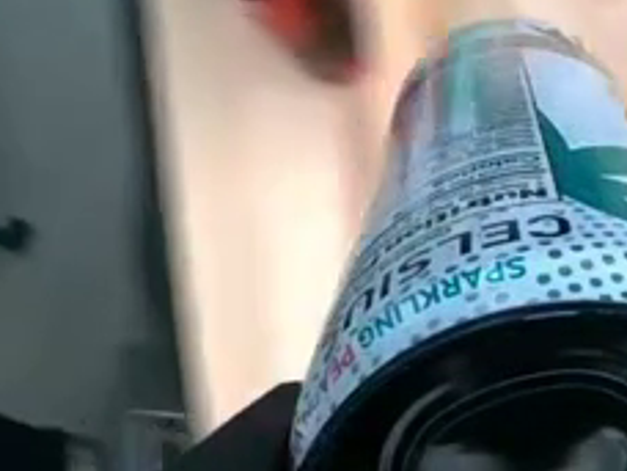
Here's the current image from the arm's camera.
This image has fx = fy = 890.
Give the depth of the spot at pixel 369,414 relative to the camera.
8.1 centimeters

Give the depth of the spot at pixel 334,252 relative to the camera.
50.6 centimeters

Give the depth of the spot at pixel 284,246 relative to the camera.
51.9 centimeters

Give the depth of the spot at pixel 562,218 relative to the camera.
8.7 centimeters

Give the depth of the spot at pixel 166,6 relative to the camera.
60.3 centimeters

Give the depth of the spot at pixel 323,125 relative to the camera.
53.1 centimeters

